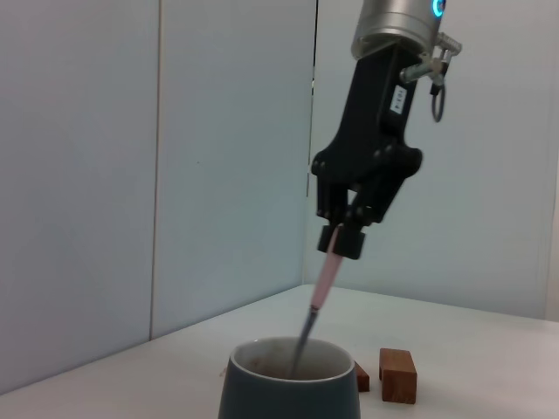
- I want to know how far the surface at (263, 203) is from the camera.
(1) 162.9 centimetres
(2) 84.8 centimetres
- (2) 84.8 centimetres
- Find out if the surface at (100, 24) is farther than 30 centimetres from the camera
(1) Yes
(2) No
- (1) Yes
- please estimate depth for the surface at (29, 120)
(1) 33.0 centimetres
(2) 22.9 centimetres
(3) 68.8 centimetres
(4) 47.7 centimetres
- (4) 47.7 centimetres
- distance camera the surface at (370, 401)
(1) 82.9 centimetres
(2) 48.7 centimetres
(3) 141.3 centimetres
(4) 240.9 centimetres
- (2) 48.7 centimetres
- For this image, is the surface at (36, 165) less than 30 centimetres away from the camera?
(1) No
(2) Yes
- (1) No
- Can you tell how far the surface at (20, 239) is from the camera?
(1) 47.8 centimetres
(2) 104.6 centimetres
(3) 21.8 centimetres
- (1) 47.8 centimetres
